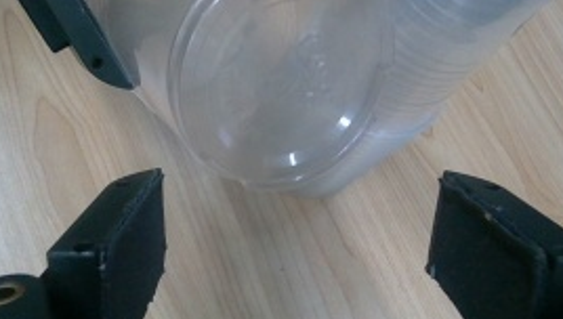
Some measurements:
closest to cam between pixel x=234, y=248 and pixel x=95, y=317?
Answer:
pixel x=95, y=317
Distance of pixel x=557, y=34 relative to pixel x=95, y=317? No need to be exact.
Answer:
17 inches
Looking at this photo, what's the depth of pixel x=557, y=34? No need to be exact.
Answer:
15 inches
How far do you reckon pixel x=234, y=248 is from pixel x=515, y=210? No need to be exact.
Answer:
7 inches
